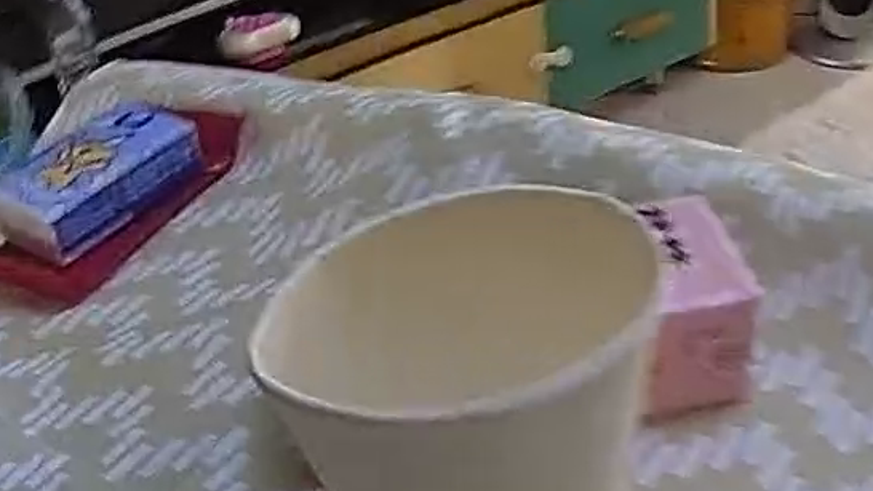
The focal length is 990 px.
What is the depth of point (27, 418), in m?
0.297
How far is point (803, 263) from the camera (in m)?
0.301
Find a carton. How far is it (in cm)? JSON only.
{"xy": [704, 304], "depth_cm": 24.8}
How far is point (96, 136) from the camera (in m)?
0.386
